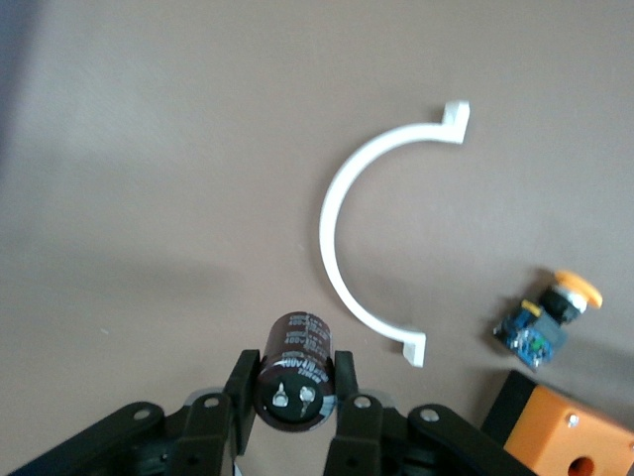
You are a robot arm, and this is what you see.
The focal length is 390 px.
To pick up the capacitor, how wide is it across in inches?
About 1.1 inches across.

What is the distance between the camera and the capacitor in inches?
It's about 5.3 inches away.

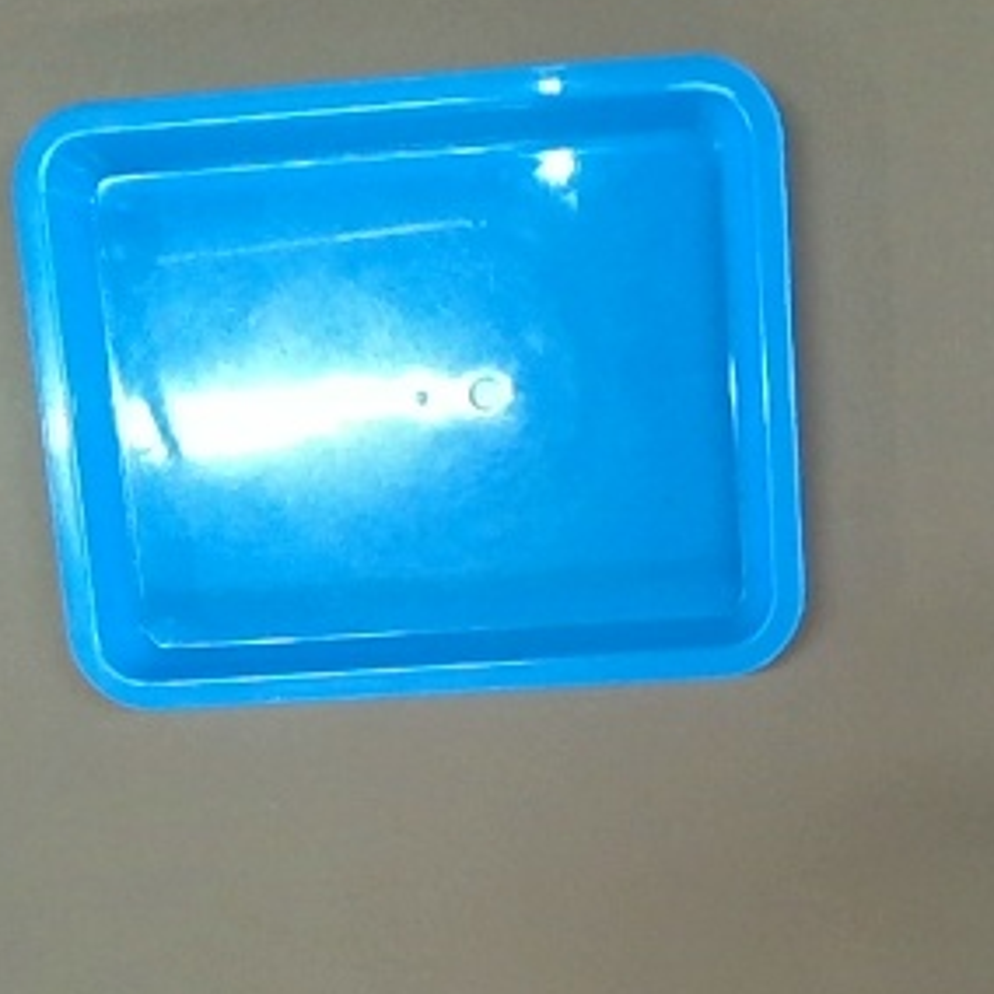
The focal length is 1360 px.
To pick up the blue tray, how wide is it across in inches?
About 13.1 inches across.

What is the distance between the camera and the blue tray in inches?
It's about 24.3 inches away.

